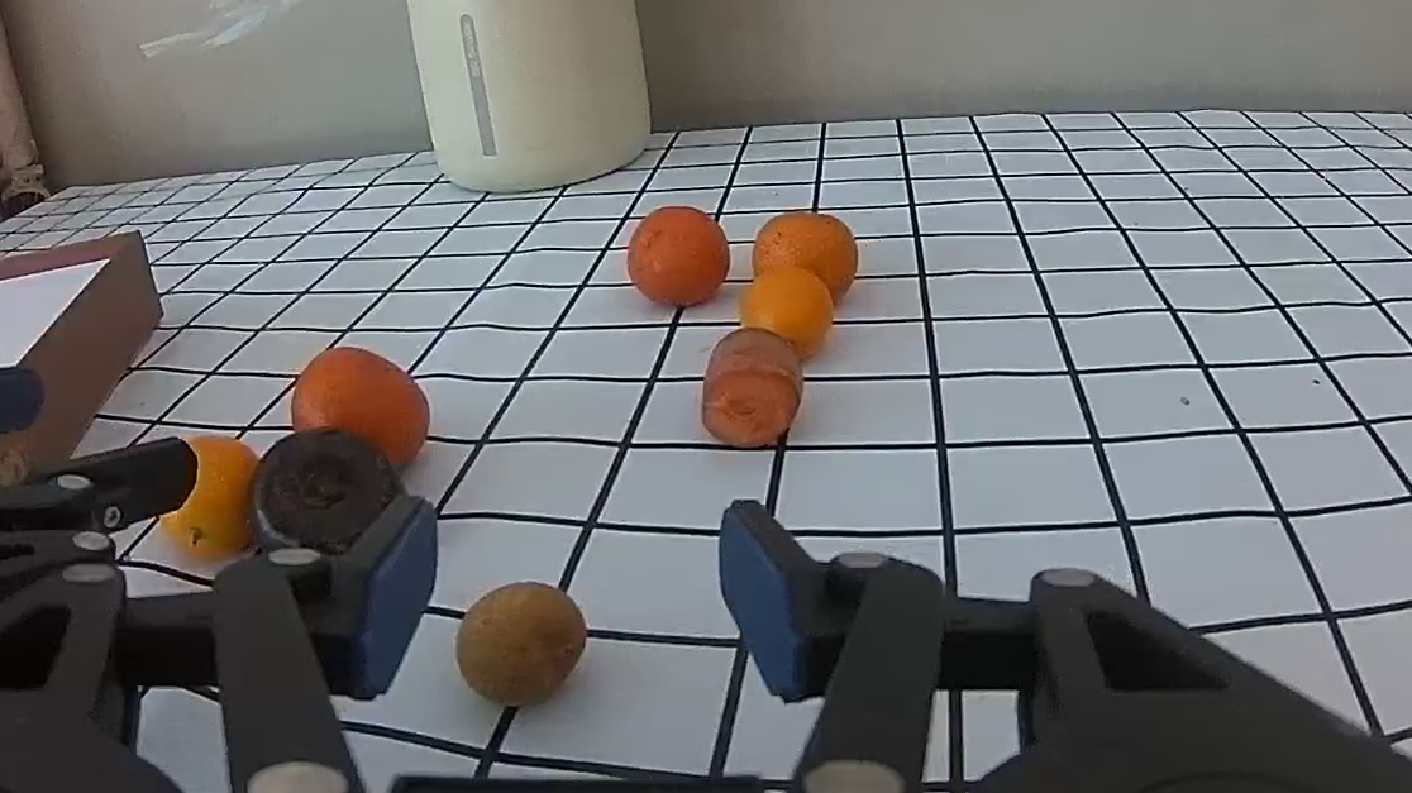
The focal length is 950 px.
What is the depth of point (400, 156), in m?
0.656
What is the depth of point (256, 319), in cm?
41.8
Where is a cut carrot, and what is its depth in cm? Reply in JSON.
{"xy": [752, 402], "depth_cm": 26.0}
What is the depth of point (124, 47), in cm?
73.4
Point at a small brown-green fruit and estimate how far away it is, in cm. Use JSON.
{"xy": [521, 646], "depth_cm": 18.2}
